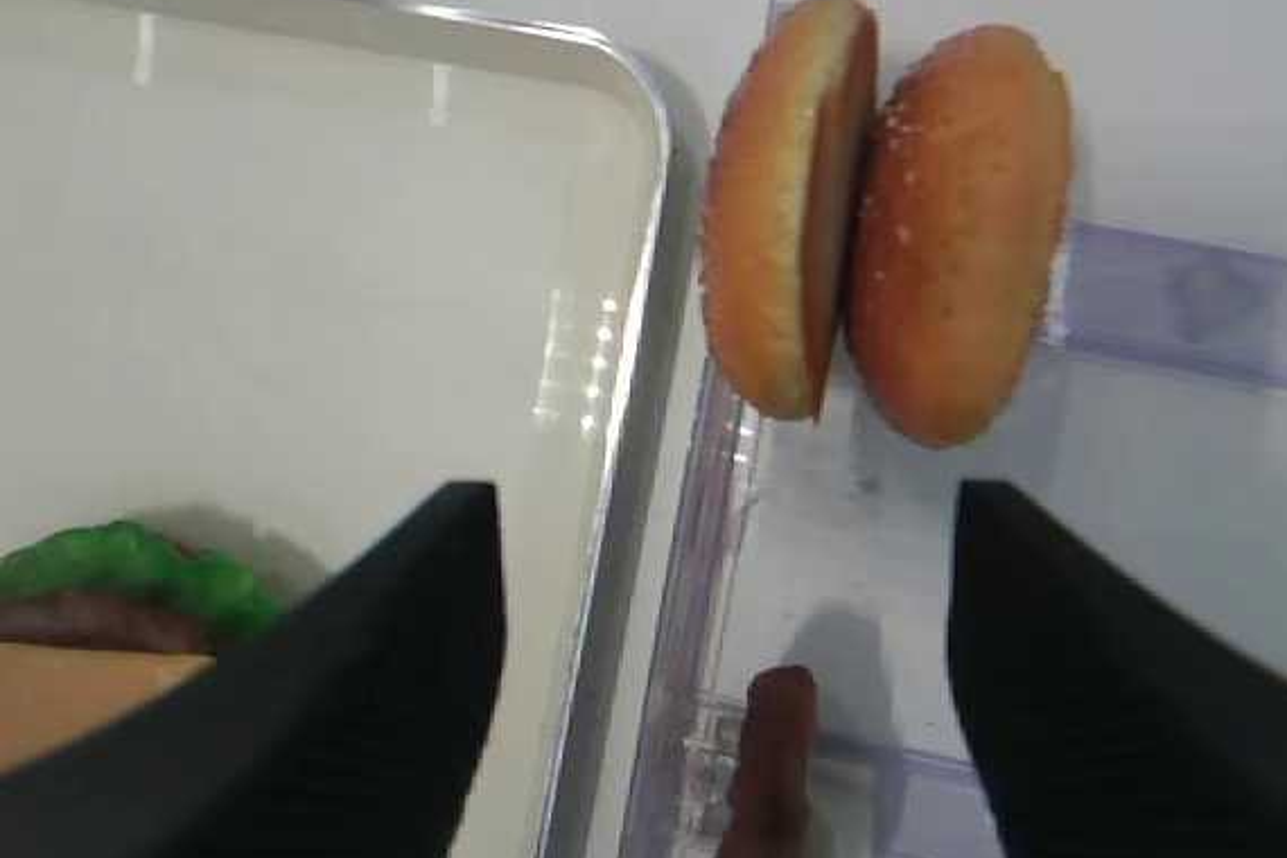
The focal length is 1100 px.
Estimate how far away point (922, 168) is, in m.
0.213
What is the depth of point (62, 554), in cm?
29.5
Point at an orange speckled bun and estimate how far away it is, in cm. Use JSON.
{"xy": [972, 163], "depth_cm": 20.5}
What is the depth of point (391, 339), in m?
0.311
